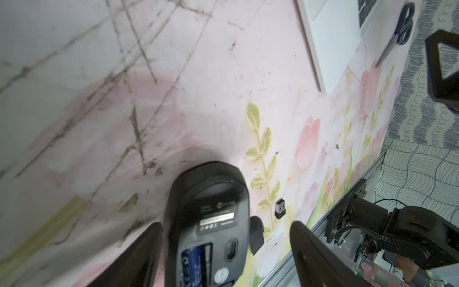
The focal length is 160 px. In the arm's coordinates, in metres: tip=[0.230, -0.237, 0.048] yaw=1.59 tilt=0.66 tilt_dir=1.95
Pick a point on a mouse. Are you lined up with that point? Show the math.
Mouse: at (210, 223)
Spot straight below the gripper: (221, 225)
Error right in the picture ≈ -0.006 m
Error up in the picture ≈ 0.003 m
Picture right, in the arm's axes = (cos(yaw), sin(yaw)) = (cos(1.59), sin(1.59)) = (-0.019, 1.000)
Picture up, in the arm's axes = (-sin(yaw), cos(yaw)) = (-1.000, -0.019)
Move = error right · picture right + error up · picture up = -0.006 · (-0.019, 1.000) + 0.003 · (-1.000, -0.019) = (-0.003, -0.006) m
Goal = tip + move = (0.230, -0.237) + (-0.003, -0.006) = (0.227, -0.243) m
Length of the move = √((-0.003)² + (-0.006)²) = 0.007 m
Lined up (within 0.02 m)? 0.007 < 0.02, so yes
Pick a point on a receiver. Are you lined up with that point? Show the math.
Receiver: at (280, 208)
Spot straight below the gripper: (221, 225)
Error right in the picture ≈ 0.107 m
Error up in the picture ≈ -0.052 m (measured parallel to the ground, though from here the point appears above the landing spot)
Picture right, in the arm's axes = (cos(yaw), sin(yaw)) = (cos(1.59), sin(1.59)) = (-0.019, 1.000)
Picture up, in the arm's axes = (-sin(yaw), cos(yaw)) = (-1.000, -0.019)
Move = error right · picture right + error up · picture up = 0.107 · (-0.019, 1.000) + (-0.052) · (-1.000, -0.019) = (0.050, 0.108) m
Goal = tip + move = (0.230, -0.237) + (0.050, 0.108) = (0.280, -0.129) m
Length of the move = √(0.050² + 0.108²) = 0.119 m
Lined up (within 0.02 m)? 0.119 ≥ 0.02, so no
